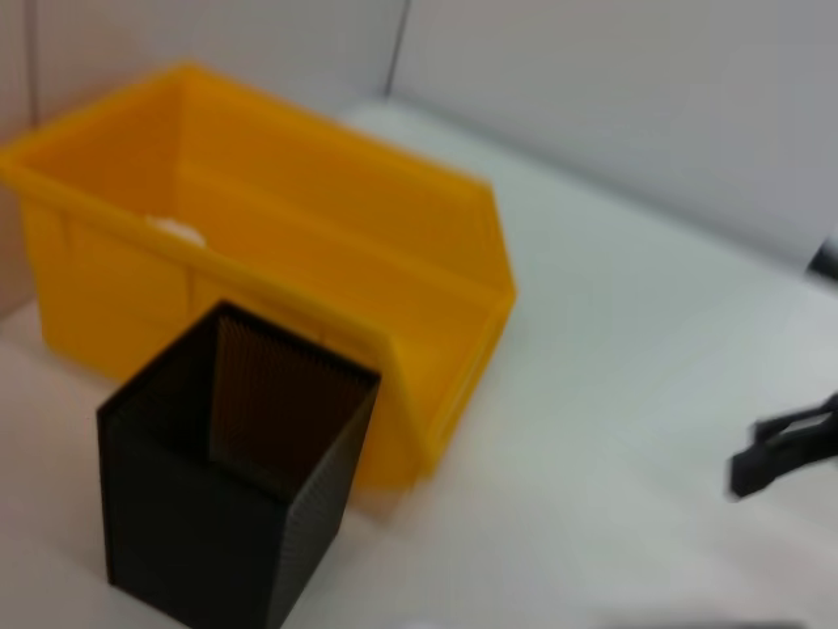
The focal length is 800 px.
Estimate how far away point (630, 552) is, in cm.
41.0
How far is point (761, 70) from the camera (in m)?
0.63
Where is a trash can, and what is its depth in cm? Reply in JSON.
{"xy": [231, 442], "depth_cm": 37.1}
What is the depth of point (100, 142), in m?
0.40
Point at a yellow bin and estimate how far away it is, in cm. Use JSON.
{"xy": [350, 241], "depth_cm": 46.6}
